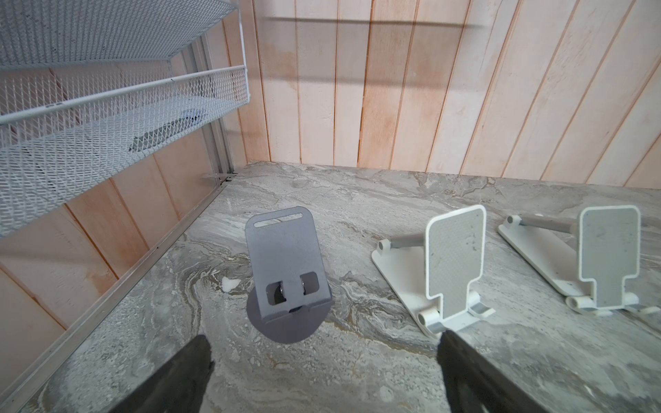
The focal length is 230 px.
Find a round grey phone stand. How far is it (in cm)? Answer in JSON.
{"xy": [290, 298], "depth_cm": 19.1}
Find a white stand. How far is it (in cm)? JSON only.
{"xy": [430, 264], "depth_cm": 19.0}
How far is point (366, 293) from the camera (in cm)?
24.7
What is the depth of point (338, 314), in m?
0.230
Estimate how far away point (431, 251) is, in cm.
18.7
